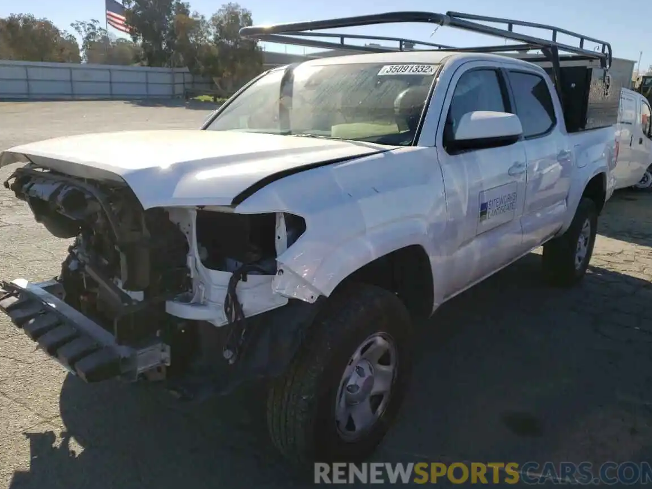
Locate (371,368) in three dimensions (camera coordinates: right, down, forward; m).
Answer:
(0.23, 0.62, 2.79)

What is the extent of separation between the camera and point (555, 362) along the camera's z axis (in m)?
3.95

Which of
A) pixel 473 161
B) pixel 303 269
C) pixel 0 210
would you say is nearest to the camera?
pixel 303 269

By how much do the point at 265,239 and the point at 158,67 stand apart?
47023mm

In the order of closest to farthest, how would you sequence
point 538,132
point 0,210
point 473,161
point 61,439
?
1. point 61,439
2. point 473,161
3. point 538,132
4. point 0,210

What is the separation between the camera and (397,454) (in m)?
2.91

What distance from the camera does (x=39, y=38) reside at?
5091 centimetres

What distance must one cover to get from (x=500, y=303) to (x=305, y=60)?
2733 mm

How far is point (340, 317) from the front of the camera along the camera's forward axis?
8.24 feet

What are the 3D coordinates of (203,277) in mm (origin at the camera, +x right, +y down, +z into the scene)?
(-529, 142, 2413)

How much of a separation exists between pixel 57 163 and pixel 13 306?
2.77 ft

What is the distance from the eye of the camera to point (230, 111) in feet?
13.9

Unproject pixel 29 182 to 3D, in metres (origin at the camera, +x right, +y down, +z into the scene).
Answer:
(-1.57, -0.33, 2.93)

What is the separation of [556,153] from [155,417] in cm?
359

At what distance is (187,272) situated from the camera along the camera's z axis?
2.44m

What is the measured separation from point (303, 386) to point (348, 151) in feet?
3.92

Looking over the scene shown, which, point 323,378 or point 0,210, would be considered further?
point 0,210

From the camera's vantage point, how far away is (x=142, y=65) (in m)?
48.7

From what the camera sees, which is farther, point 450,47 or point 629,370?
point 450,47

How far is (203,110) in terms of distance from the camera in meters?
30.6

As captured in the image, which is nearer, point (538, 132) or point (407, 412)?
point (407, 412)

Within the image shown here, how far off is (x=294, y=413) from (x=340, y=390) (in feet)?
0.92

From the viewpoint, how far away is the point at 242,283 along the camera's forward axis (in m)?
2.34
